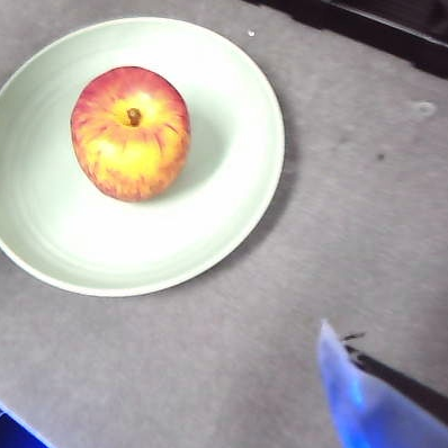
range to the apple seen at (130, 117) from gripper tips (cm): 17.6
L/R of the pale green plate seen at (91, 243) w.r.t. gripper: left
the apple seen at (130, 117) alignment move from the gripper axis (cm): 1.0 left, 4.0 up
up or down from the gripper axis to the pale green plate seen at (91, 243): down
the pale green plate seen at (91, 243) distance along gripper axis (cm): 18.6
